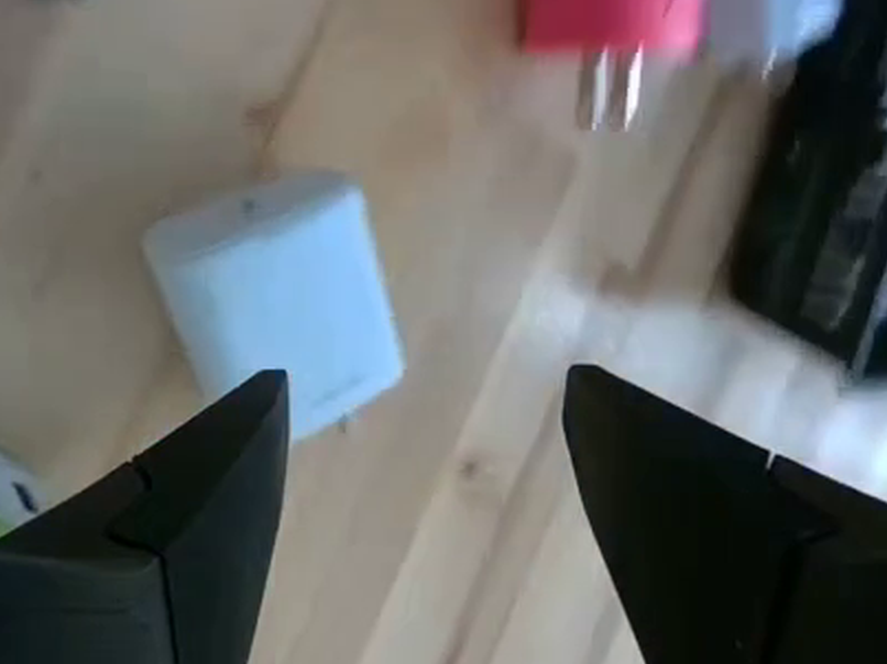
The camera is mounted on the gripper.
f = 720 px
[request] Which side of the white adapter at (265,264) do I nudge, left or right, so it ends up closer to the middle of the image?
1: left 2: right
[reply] 1
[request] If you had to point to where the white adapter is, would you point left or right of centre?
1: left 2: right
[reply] 1
